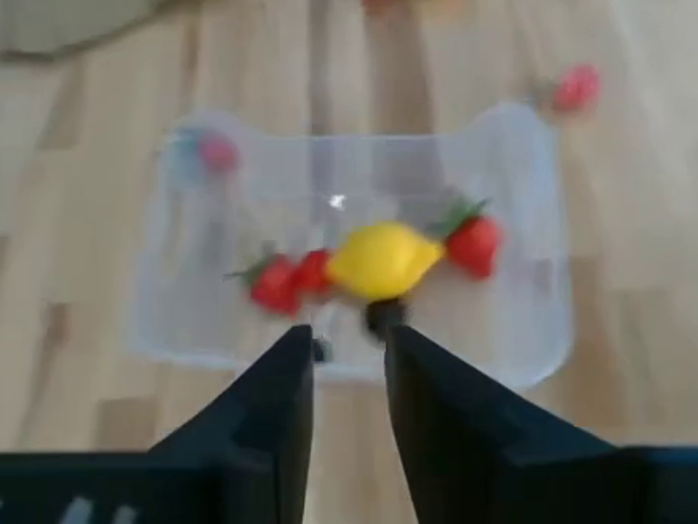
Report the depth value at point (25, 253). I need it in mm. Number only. 339
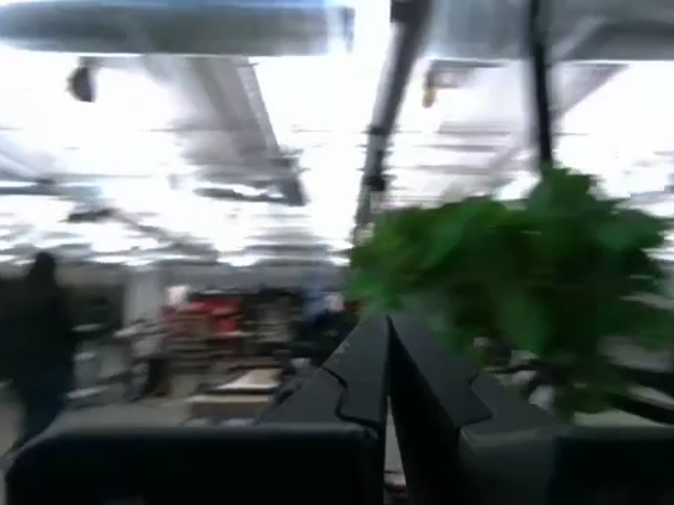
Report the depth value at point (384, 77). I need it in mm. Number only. 2683
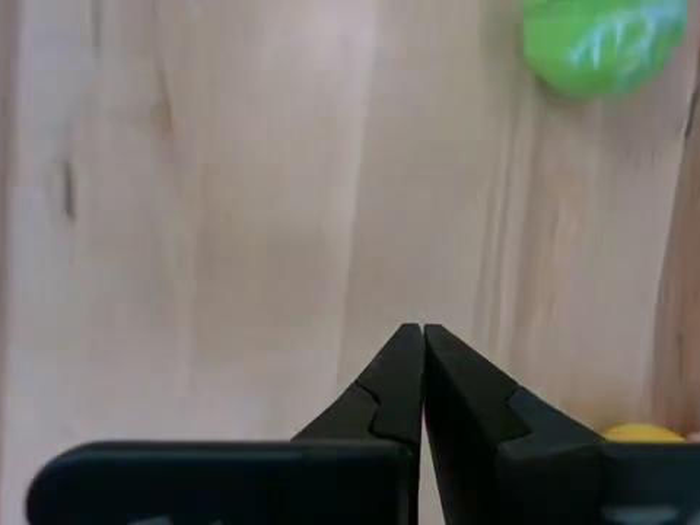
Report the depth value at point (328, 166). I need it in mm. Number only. 137
